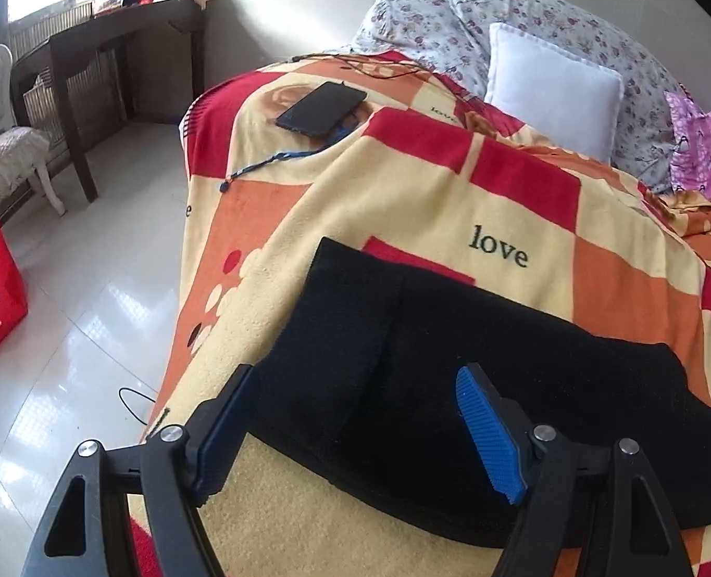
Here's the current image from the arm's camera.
(1) Depth of the surface at (182, 105) from the viewer?
Solution: About 144.8 centimetres
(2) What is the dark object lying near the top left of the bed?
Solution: A phone
(3) Tell me the distance between the camera and the white pillow at (552, 84).
Solution: About 55.1 centimetres
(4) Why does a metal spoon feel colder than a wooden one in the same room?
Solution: Metal conducts heat away from your hand faster than wood does.
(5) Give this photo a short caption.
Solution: Gripper over black cloth on a bed
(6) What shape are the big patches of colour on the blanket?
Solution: Squares and rectangles
(7) Need to know if the black phone at (323, 108) is further from the camera than the surface at (574, 434). (Y/N)
Solution: Y
